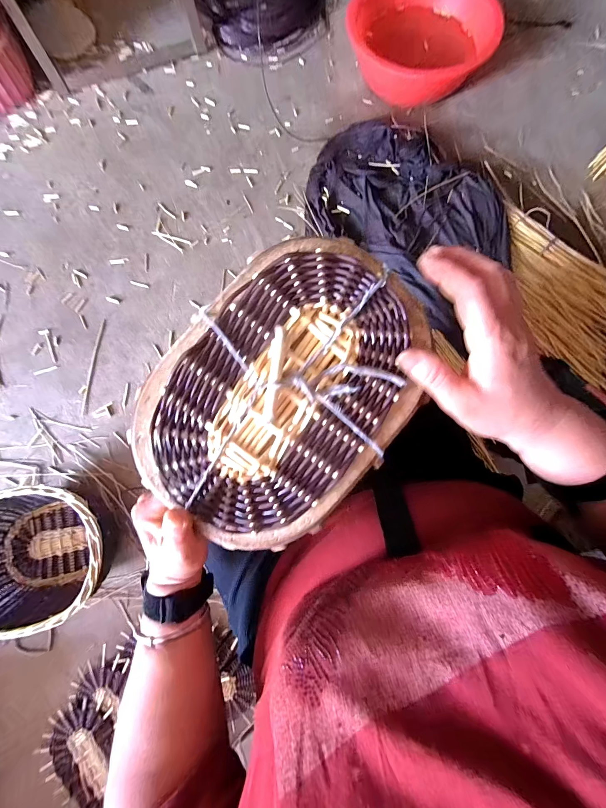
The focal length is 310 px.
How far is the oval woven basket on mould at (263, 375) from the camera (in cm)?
27.5
